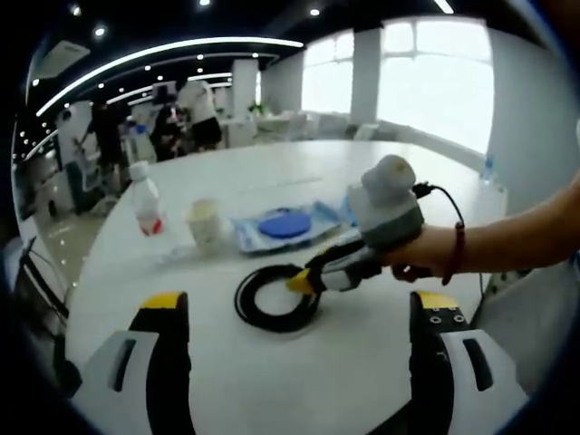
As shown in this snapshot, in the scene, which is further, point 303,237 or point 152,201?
point 303,237

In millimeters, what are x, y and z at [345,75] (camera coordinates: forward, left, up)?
(2846, -889, 2554)

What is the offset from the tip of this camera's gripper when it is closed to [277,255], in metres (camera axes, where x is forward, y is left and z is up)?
(0.196, 0.032, -0.021)

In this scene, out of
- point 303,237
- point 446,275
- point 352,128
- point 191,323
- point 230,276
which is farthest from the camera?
point 352,128

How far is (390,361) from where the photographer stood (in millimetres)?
158

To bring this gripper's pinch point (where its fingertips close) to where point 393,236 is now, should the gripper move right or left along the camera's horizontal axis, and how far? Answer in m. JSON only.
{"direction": "right", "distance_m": 0.091}

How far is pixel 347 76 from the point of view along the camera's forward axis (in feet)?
9.24

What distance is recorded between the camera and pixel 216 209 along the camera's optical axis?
302mm

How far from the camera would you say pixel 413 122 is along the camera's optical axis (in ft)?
6.73

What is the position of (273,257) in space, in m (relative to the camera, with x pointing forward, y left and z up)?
(0.315, 0.041, -0.075)

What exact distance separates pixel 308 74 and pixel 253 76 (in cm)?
195.1

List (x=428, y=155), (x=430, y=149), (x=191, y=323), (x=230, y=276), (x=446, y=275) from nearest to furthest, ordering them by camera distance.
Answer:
1. (x=446, y=275)
2. (x=191, y=323)
3. (x=230, y=276)
4. (x=428, y=155)
5. (x=430, y=149)

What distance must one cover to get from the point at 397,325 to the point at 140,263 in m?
0.44

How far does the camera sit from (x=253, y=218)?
40.0 centimetres

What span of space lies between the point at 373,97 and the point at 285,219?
2992 millimetres

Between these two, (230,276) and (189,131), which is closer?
(230,276)

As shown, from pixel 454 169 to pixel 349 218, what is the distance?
4.083 feet

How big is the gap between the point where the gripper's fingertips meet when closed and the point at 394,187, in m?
0.11

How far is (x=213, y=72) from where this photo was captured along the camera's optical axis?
4408mm

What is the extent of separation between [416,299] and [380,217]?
86 mm

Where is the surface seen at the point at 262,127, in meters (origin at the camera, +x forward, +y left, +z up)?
(3.495, 0.701, 1.686)

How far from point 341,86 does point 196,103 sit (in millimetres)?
2607

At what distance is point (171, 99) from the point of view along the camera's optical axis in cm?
218.9

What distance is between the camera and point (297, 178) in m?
0.62

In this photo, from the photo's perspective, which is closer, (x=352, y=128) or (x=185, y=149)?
(x=185, y=149)

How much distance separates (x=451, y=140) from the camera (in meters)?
1.63

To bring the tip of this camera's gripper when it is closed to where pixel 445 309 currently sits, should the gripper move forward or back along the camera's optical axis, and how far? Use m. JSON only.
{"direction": "back", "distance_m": 0.053}
